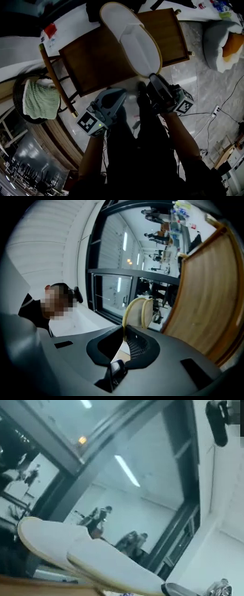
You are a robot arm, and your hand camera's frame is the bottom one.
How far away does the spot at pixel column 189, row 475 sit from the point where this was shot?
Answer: ~194.7cm
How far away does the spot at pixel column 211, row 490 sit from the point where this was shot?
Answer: ~232.0cm
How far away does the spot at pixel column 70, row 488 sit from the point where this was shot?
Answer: ~69.9cm
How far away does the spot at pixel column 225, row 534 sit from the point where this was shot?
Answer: ~302.4cm
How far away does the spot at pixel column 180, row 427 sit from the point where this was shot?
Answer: ~148.6cm
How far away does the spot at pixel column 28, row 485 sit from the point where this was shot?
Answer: ~71.4cm
